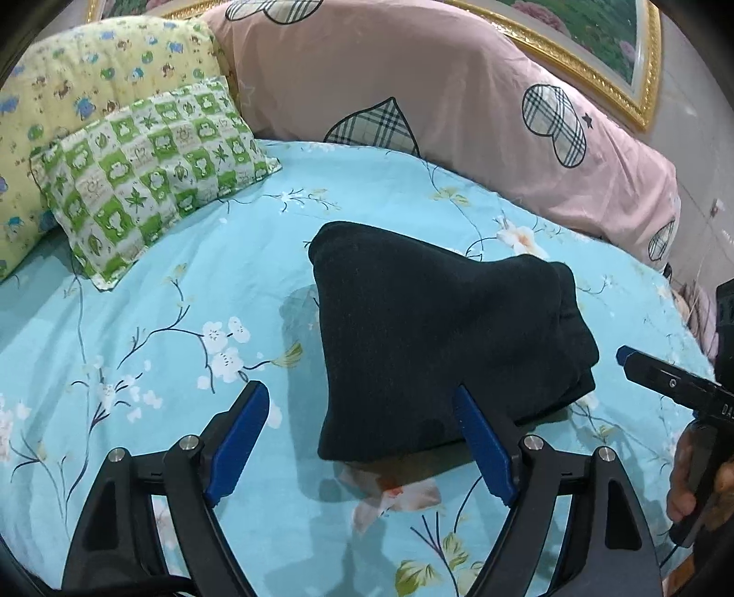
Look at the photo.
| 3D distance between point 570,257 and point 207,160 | 60.8 centimeters |
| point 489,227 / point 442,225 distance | 9.5 centimeters |
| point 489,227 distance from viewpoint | 41.4 centimeters |
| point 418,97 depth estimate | 38.0 centimeters |
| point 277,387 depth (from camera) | 18.3 centimeters |
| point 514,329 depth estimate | 18.0 centimeters |
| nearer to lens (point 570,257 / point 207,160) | point 207,160 |
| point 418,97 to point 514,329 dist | 42.9 centimeters |
